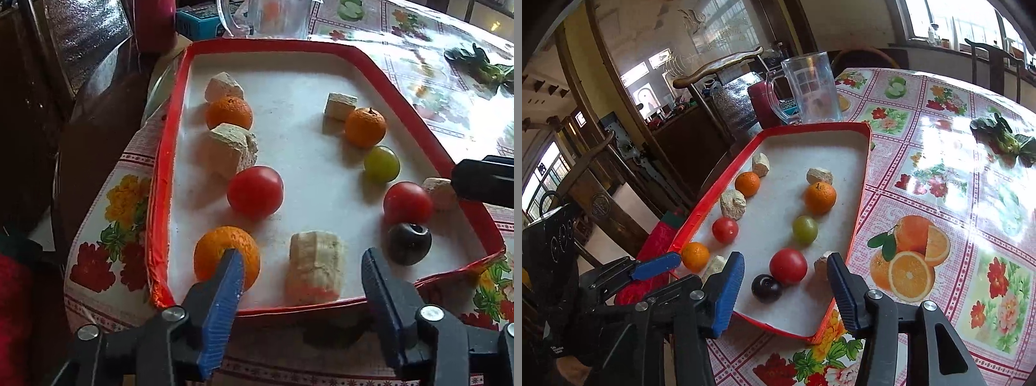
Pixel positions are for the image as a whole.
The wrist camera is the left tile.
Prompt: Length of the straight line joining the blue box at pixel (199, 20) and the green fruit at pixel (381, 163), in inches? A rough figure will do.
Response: About 13 inches.

